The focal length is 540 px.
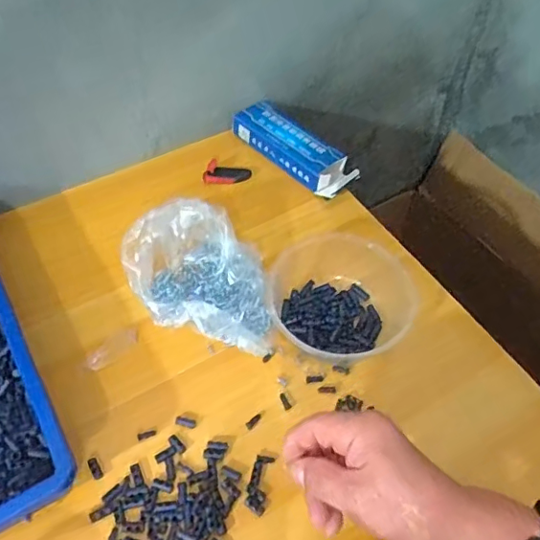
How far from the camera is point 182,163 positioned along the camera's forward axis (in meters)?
0.707

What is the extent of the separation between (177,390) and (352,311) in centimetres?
19.5

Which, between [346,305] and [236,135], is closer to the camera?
[346,305]

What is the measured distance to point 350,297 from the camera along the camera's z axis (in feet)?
1.880

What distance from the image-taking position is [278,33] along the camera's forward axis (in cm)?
72.7

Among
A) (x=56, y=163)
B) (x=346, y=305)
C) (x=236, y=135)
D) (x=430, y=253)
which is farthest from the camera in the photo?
(x=430, y=253)

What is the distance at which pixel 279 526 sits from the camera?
445 mm

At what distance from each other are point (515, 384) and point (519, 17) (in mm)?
587

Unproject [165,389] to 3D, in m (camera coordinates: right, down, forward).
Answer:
(-0.100, 0.114, 0.513)

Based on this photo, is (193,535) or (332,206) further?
(332,206)

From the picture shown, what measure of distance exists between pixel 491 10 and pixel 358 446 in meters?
0.763

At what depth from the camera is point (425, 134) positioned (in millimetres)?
973

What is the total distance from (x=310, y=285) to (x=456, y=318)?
154 mm

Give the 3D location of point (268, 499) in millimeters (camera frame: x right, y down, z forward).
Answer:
(-1, 195, 456)

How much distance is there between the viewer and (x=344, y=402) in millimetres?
511

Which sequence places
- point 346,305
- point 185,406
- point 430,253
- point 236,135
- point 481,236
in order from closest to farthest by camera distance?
point 185,406, point 346,305, point 236,135, point 481,236, point 430,253

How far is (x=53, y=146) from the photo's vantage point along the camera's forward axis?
60.9cm

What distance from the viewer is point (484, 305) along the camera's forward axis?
1055mm

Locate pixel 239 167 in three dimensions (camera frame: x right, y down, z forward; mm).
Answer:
(-39, -134, 700)

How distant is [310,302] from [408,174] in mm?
539

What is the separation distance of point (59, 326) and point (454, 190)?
76.0cm

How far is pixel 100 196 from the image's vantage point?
671 mm

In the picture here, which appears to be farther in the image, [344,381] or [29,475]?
[344,381]
